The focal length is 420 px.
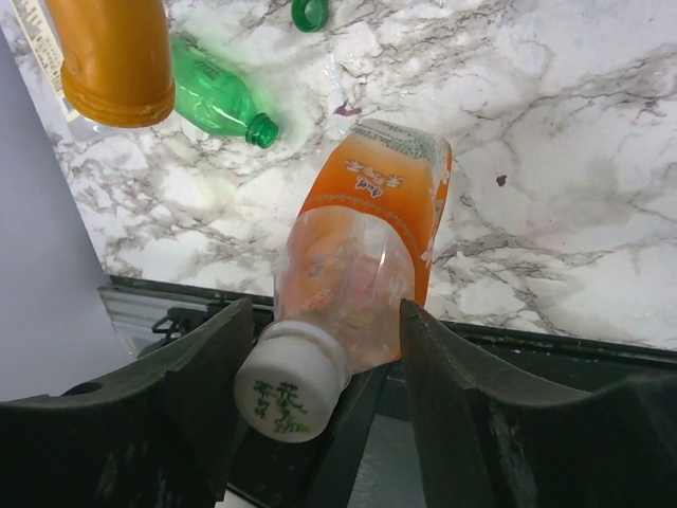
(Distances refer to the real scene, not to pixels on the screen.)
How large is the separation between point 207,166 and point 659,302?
0.46m

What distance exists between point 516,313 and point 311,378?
1.020 ft

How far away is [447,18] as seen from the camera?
0.992 ft

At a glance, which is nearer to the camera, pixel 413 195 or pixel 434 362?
pixel 434 362

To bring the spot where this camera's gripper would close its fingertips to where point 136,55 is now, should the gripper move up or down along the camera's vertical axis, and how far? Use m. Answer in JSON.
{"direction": "up", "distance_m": 0.056}

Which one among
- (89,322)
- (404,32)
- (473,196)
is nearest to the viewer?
(404,32)

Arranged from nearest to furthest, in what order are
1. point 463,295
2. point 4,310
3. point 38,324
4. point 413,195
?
point 413,195, point 463,295, point 4,310, point 38,324

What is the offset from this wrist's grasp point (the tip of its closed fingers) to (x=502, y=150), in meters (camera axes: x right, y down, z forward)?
(0.131, -0.102, 0.173)

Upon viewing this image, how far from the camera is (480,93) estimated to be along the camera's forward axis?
31.2cm

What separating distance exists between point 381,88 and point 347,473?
0.29 m

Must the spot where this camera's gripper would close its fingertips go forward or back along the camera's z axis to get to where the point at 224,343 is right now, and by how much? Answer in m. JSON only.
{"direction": "back", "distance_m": 0.033}

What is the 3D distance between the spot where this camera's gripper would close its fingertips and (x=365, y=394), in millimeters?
86

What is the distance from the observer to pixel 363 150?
15.7cm

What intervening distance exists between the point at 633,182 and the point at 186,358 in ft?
1.05

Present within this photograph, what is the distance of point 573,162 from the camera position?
0.30 metres

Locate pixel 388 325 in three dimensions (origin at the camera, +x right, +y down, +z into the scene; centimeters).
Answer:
(1.6, 2.4, 14.5)

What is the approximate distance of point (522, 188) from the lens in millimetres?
326

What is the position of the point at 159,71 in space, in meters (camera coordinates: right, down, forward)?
(-0.035, -0.035, 0.078)

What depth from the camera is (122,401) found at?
0.213 ft

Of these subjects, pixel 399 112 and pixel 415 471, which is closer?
pixel 399 112

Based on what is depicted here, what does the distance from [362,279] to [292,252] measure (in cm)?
2.9

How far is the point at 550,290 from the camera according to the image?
13.75 inches

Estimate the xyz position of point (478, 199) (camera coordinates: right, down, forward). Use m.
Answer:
(0.115, -0.048, 0.347)

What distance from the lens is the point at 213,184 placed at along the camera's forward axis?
0.49 metres

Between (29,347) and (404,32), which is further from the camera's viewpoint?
(29,347)

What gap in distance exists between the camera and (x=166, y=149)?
507mm

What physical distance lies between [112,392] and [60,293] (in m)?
0.76
